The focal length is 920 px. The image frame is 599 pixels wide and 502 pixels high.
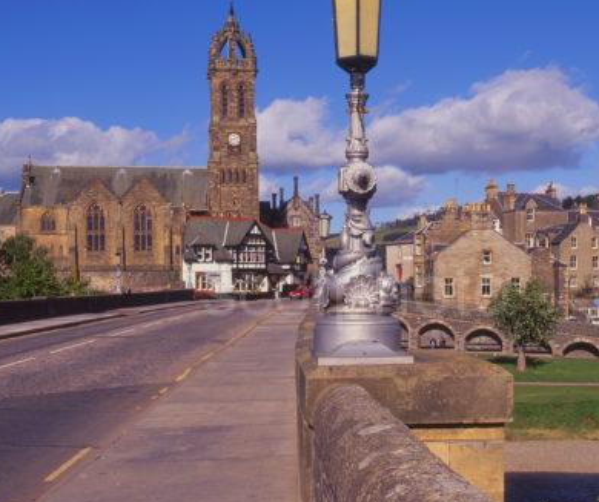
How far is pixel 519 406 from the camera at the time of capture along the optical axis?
45.1m

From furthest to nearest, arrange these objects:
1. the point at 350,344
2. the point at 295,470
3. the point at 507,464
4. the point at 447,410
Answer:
1. the point at 507,464
2. the point at 295,470
3. the point at 350,344
4. the point at 447,410

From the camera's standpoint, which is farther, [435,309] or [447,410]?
[435,309]

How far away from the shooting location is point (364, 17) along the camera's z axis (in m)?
6.62

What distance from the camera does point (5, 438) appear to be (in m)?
11.6

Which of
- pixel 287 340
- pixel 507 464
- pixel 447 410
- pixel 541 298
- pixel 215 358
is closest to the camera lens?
pixel 447 410

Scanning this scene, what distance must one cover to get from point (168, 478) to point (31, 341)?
2178cm

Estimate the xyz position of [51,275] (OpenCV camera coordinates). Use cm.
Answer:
(-1912, 197, 7279)

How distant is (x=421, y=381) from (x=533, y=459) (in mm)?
36023

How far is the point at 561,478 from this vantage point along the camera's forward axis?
120ft

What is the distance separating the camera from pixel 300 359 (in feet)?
24.3

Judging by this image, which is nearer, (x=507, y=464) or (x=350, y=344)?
(x=350, y=344)

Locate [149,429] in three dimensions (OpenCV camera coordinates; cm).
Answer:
(-181, 217, 1124)

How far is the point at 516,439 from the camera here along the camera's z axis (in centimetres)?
4208

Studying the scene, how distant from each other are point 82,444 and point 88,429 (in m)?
1.16

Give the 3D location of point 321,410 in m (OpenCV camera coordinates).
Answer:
(0.13, 0.90, 5.17)

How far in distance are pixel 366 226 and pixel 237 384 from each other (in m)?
9.18

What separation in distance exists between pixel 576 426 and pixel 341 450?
42.4 meters

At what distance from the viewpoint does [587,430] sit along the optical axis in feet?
141

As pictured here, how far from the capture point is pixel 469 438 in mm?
5228

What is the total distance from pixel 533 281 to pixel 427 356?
58400mm

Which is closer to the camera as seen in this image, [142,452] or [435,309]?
[142,452]

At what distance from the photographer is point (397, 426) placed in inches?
157
